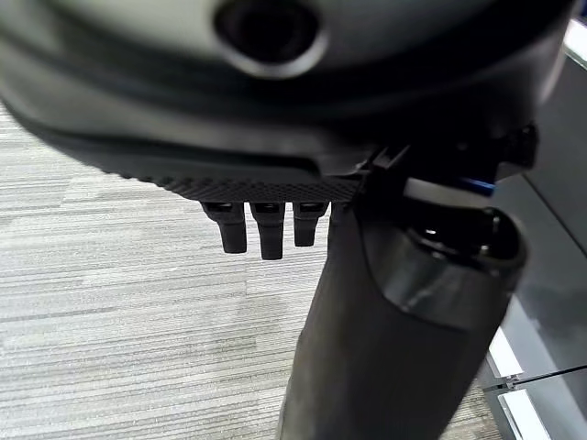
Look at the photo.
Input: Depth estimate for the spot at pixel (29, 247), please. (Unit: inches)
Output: 27.2 inches
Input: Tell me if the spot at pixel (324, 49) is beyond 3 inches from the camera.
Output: no
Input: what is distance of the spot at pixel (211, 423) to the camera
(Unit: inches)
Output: 21.4 inches
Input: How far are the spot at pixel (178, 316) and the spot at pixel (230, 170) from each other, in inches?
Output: 26.8 inches
